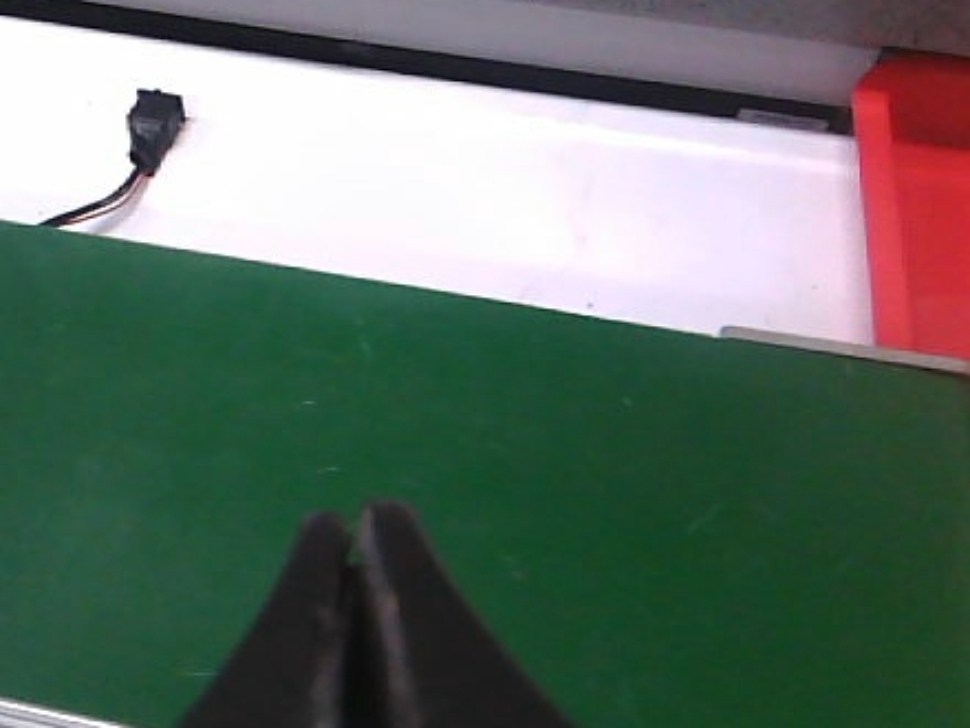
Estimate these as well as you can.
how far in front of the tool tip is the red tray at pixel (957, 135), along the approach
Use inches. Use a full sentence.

In the pointing direction, the distance still to close between the jaws and the red tray is 14.4 in.

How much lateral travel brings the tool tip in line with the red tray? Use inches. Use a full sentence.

Laterally, the red tray lies away from the gripper tips by 10.0 in right.

